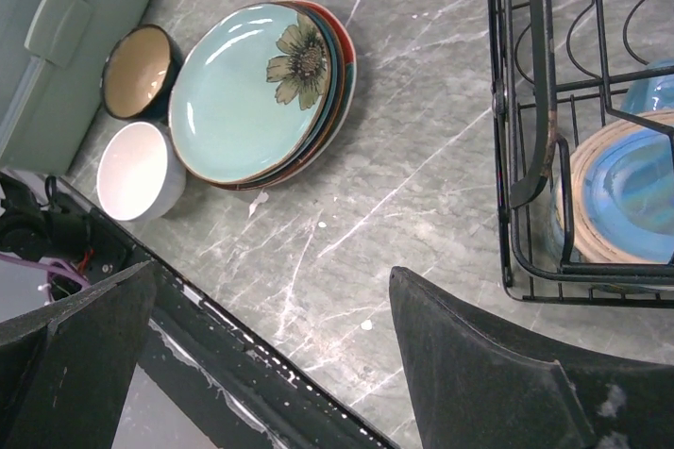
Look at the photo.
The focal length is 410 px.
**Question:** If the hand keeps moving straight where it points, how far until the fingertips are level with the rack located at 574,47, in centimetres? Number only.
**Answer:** 24.0

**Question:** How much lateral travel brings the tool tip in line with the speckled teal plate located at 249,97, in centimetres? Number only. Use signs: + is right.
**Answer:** -3.5

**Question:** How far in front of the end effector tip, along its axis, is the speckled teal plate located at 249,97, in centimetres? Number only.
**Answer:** 30.7

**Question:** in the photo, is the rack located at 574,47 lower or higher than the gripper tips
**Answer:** higher

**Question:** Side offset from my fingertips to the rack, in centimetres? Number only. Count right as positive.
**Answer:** +24.0

